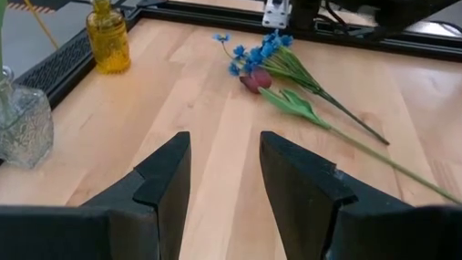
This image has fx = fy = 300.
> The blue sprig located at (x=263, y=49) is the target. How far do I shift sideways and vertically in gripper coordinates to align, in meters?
0.10 m to the right, 0.04 m down
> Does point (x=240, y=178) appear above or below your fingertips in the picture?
below
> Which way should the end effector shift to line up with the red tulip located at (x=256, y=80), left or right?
right
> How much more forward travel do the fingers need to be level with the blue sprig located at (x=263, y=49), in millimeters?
421 mm
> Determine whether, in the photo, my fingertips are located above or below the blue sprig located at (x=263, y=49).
below
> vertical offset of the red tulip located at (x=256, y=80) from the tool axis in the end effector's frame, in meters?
0.08 m down
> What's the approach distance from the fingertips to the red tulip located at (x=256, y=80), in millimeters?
370 mm
